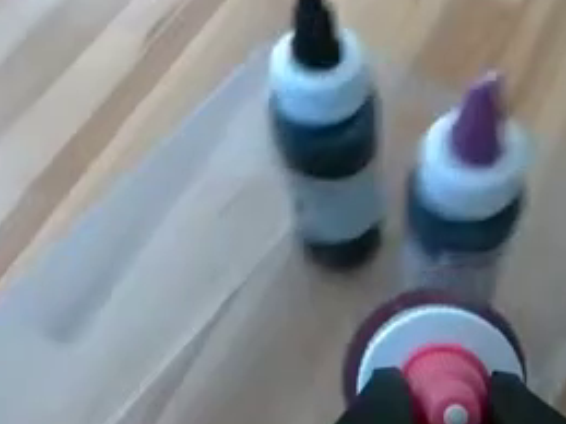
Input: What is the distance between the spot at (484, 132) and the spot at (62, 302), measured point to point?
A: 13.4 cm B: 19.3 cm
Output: B
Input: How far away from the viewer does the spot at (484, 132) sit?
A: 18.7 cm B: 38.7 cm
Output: A
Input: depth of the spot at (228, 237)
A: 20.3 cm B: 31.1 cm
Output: B
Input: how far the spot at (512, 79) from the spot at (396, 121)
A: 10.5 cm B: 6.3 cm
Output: B
